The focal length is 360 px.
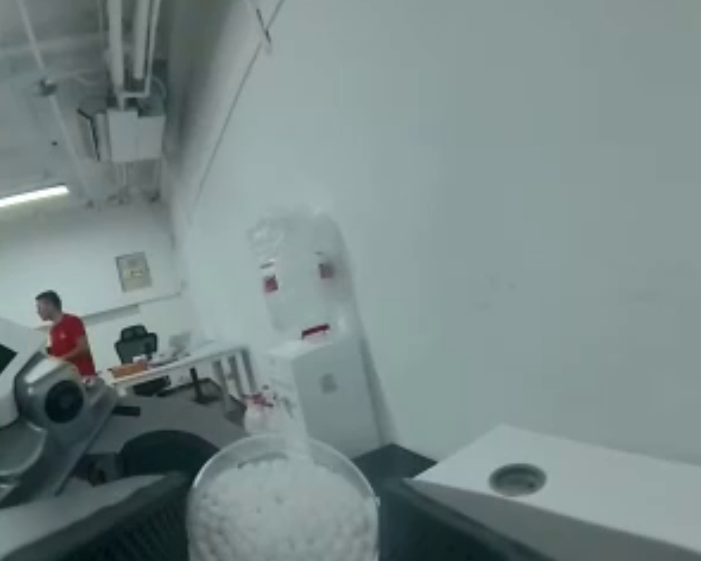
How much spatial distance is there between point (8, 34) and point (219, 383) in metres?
3.78

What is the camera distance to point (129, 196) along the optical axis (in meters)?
4.45

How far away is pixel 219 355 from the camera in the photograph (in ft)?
8.13

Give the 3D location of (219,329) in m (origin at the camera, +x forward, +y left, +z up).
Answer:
(3.272, 1.251, -0.470)

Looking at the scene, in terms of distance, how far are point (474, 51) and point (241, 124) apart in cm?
142.8

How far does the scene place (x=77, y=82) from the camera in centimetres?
220.7

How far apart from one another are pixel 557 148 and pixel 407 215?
42.4 centimetres

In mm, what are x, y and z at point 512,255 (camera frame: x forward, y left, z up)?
(732, -336, 53)

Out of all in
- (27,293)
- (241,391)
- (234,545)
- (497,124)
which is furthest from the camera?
(27,293)

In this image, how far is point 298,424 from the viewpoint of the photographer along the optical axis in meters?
1.15

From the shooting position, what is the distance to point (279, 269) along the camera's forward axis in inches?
46.61

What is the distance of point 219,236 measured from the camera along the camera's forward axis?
2.59m

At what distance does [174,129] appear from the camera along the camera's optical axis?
325.3 cm

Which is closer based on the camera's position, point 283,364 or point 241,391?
point 283,364

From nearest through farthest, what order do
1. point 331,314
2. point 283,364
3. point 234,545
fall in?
1. point 234,545
2. point 283,364
3. point 331,314

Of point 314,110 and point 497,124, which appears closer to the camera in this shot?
point 497,124

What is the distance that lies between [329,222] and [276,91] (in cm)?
64.1

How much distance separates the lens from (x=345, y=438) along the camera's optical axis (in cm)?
116.0

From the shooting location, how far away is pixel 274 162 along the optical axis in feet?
5.12

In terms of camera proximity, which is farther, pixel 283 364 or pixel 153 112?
pixel 153 112

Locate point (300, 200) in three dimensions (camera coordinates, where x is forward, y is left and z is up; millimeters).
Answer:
(1432, 198, 325)

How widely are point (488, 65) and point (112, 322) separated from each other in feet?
16.87

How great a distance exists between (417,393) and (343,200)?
0.66 meters
